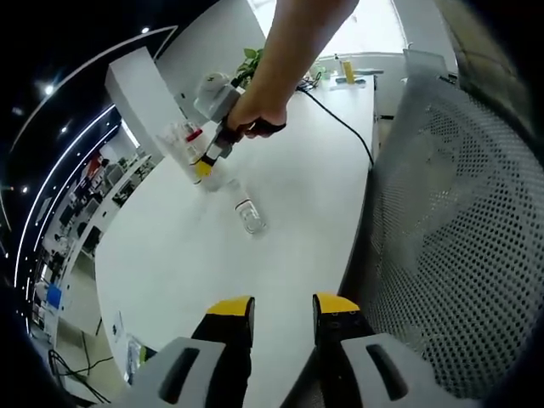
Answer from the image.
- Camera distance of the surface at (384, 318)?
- about 11.4 cm
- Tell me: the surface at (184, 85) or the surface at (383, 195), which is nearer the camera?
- the surface at (383, 195)
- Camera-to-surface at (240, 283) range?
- about 20.8 cm
